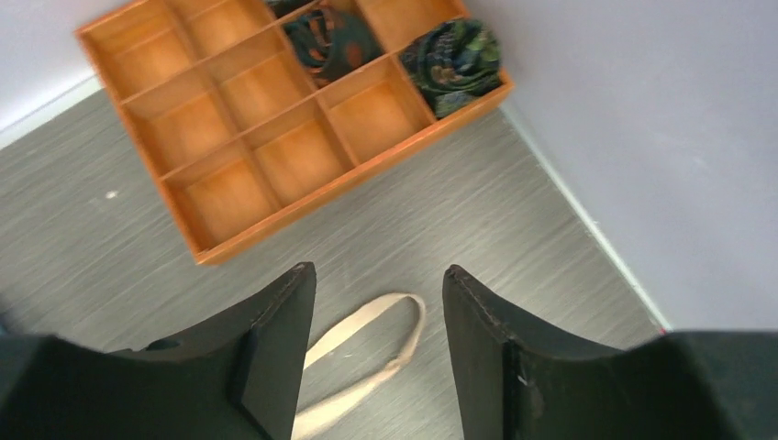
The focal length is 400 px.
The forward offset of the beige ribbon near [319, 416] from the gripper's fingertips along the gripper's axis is 2.4 centimeters.
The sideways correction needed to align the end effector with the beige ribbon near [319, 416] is 6.1 centimeters to the left.
